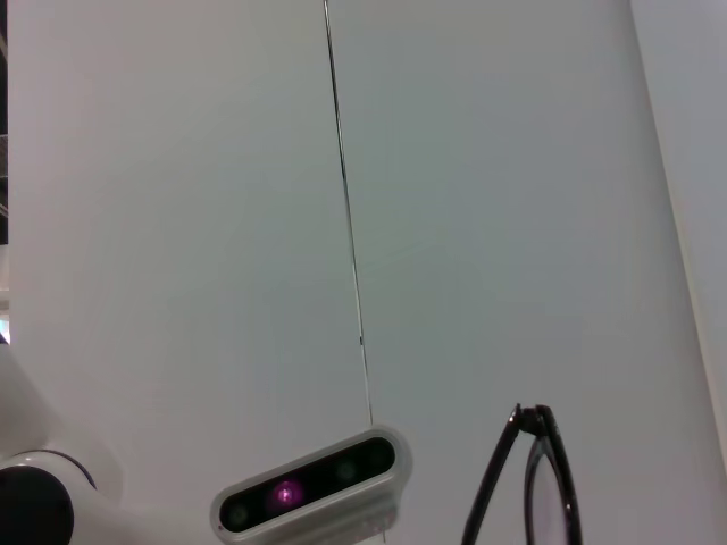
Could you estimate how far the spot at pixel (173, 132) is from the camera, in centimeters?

Somewhere near 76.8 centimeters.

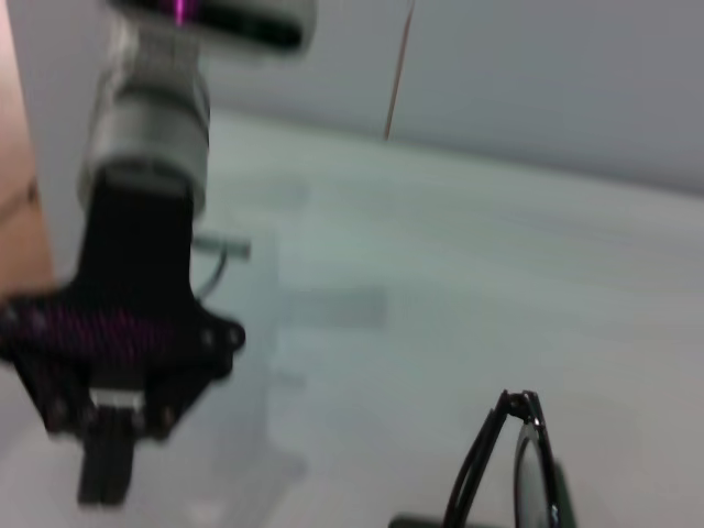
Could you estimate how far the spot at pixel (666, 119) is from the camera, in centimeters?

Somewhere near 70.6 centimeters.

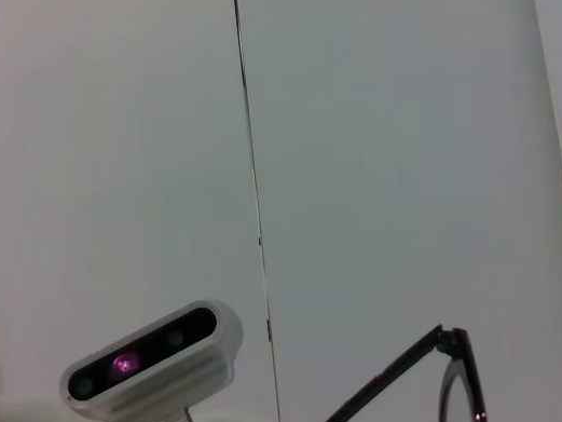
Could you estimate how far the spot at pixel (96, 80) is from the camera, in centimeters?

Somewhere near 75.0 centimeters.

